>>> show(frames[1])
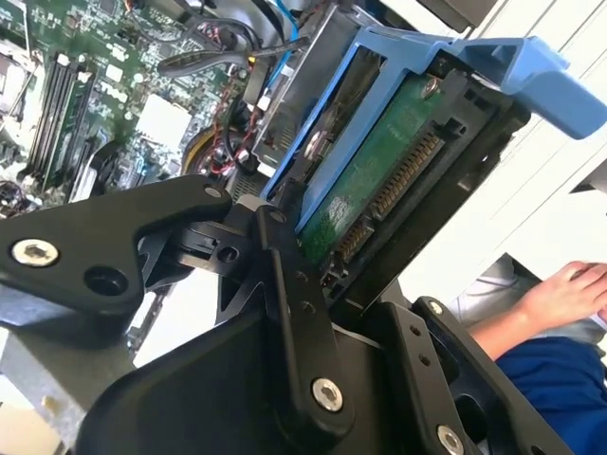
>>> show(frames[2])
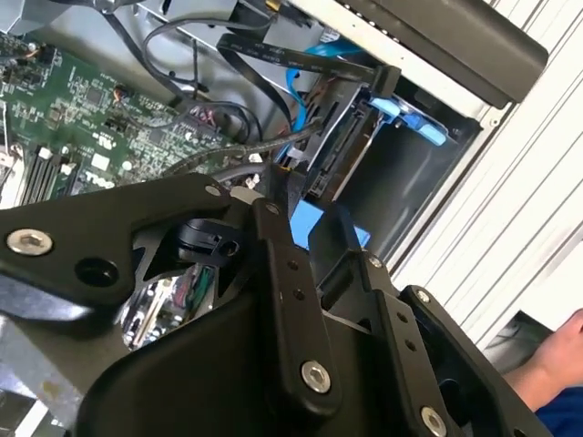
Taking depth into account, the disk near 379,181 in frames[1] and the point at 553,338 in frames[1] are eighty-five centimetres apart.
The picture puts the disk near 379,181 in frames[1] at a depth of ten centimetres.
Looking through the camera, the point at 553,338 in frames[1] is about seventy-five centimetres away.
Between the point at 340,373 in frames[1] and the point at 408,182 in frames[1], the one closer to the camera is the point at 340,373 in frames[1].
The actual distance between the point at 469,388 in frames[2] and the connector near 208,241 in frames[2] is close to eight centimetres.
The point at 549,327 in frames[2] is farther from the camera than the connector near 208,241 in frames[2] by fifty-two centimetres.
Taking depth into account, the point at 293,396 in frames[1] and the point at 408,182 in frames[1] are six centimetres apart.
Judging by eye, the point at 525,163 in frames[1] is forty-three centimetres from the camera.
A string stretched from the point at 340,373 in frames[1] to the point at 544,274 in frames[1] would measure seventy-three centimetres.
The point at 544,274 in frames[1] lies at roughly sixty-six centimetres from the camera.
